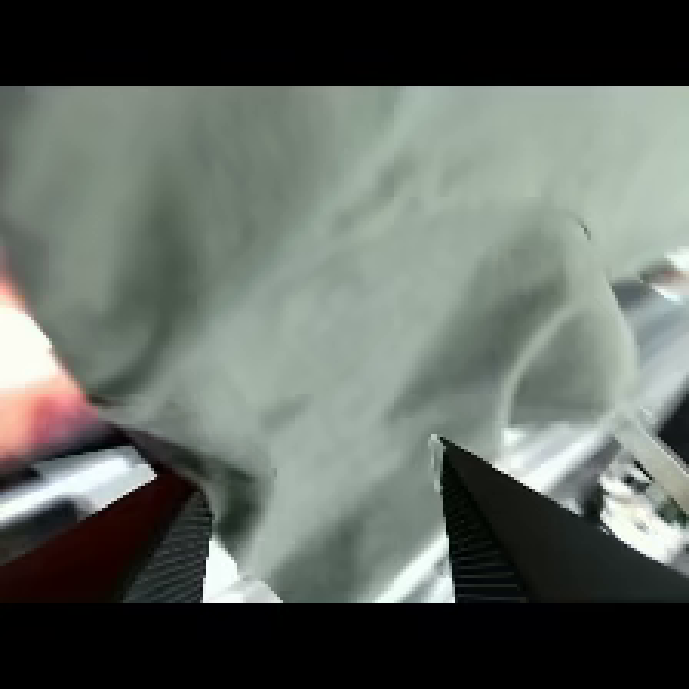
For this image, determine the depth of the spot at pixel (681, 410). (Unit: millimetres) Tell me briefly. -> The spot at pixel (681, 410) sits 609 millimetres from the camera.
